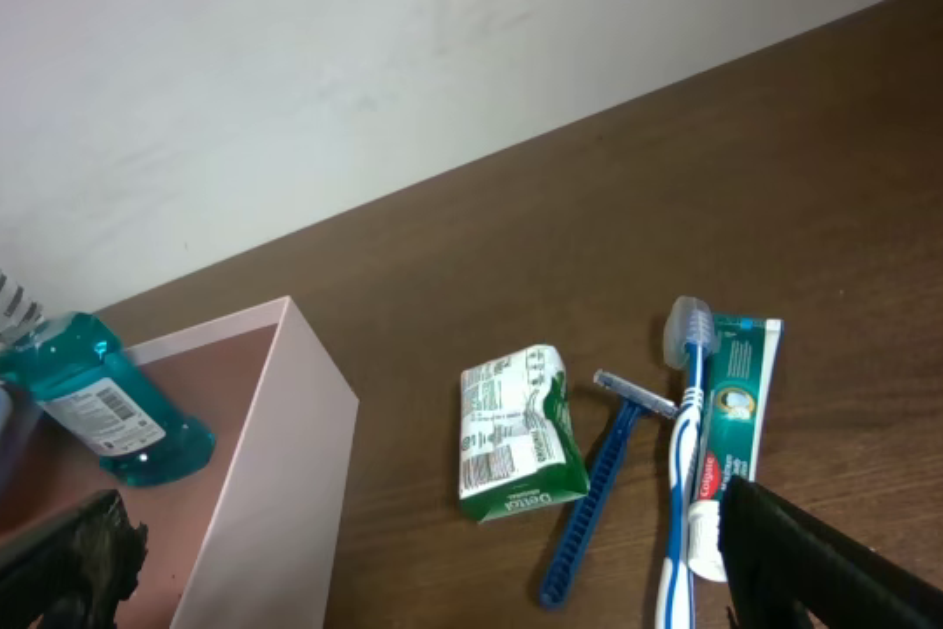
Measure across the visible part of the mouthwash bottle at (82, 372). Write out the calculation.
True size ≈ 6.2 cm
Opposite edges: (49, 412), (114, 335)
Size in pixels = √((114 − 49)² + (412 − 335)²) = 101 px
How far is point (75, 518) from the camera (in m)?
0.079
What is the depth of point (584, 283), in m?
0.378
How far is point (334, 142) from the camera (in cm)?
59.7
